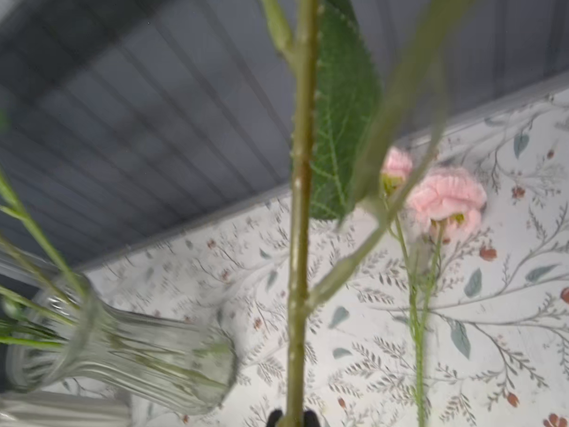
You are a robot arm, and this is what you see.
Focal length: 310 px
To get the ruffled pale pink bloom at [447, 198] more centred, should the arm rotate the camera a bit right?
A) yes B) no
A)
In standard image coordinates, is the x value of the ruffled pale pink bloom less than half the image width?
A) no B) yes
A)
